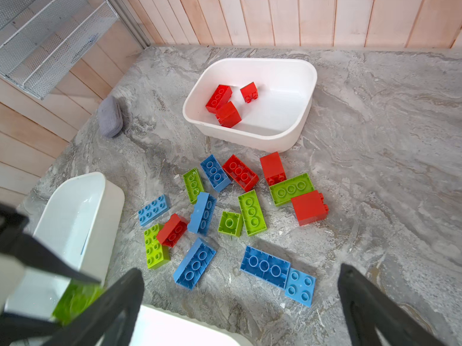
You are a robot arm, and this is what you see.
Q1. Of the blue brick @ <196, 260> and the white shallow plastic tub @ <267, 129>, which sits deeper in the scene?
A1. The white shallow plastic tub.

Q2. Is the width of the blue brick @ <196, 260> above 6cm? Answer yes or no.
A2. No.

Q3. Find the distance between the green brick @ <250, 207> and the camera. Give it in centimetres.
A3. ~32.6cm.

